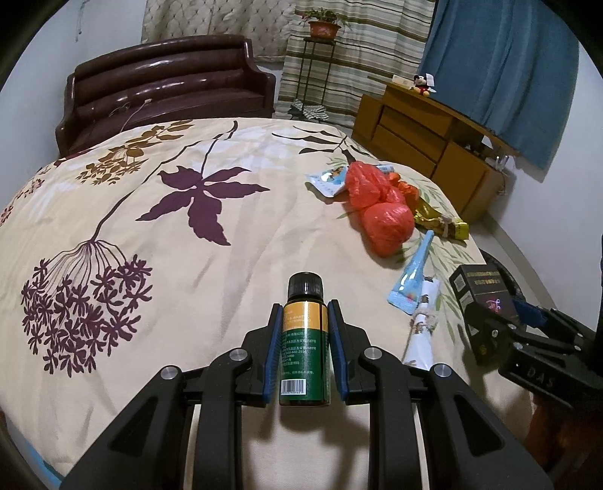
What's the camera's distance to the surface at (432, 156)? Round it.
The surface at (432, 156) sits 130 cm from the camera.
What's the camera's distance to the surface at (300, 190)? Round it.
The surface at (300, 190) sits 23 cm from the camera.
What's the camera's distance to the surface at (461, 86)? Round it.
The surface at (461, 86) sits 121 cm from the camera.
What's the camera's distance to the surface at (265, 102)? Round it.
The surface at (265, 102) sits 170 cm from the camera.
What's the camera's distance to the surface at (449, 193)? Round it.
The surface at (449, 193) sits 126 cm from the camera.
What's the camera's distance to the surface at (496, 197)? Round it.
The surface at (496, 197) sits 123 cm from the camera.
